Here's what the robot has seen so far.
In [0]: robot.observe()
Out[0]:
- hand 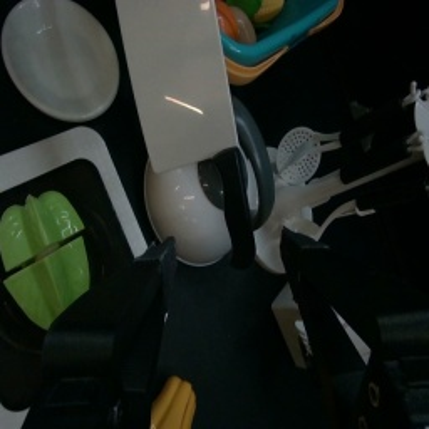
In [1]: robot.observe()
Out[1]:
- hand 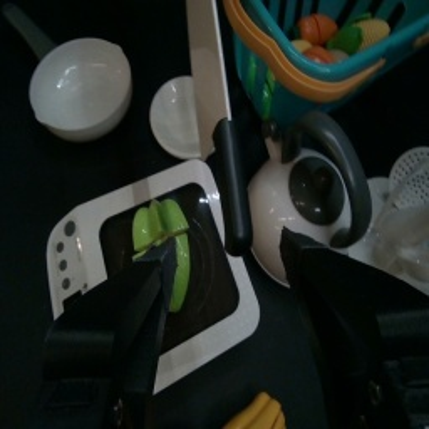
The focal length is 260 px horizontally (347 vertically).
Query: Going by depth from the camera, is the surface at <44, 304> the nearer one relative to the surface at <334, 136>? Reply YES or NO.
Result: NO.
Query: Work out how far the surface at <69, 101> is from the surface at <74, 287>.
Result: Looks like 8.2 in.
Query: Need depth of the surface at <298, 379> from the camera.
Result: 11.2 in, roughly.
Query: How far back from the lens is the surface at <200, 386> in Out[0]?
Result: It's roughly 11.7 in from the lens.
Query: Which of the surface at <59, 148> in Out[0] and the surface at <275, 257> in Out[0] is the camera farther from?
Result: The surface at <275, 257> in Out[0], by depth.
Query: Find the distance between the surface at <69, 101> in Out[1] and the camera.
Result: I'd say 14.5 in.
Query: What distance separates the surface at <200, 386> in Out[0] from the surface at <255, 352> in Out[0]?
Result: They're about 3.4 in apart.
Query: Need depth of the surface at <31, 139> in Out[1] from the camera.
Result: It's 14.0 in away.
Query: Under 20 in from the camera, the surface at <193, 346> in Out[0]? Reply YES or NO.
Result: YES.
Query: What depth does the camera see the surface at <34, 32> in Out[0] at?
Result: I'd say 10.5 in.
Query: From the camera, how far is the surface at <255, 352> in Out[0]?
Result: The surface at <255, 352> in Out[0] sits about 13.5 in away.
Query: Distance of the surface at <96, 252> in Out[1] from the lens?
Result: Somewhere near 11.2 in.
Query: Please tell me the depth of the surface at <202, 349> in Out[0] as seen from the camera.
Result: Its depth is about 12.1 in.
